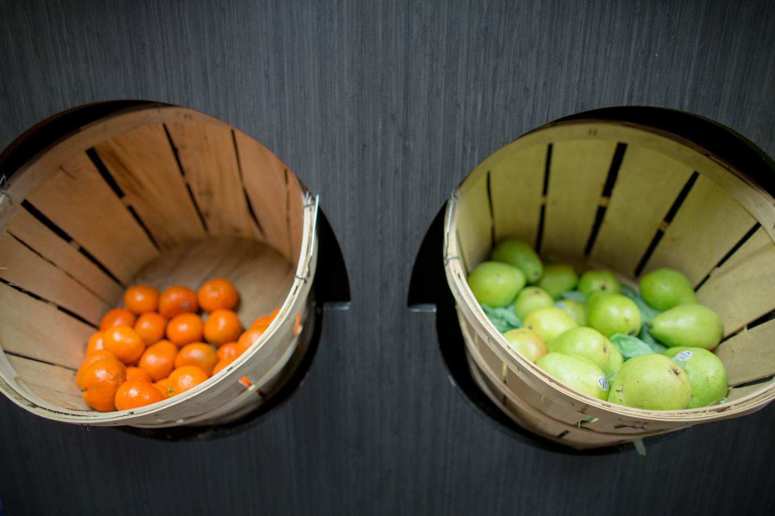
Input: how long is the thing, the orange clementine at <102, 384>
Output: 6.4 centimeters
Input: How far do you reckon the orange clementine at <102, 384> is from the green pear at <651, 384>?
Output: 64.0 centimeters
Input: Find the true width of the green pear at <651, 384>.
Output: 6.1 centimeters
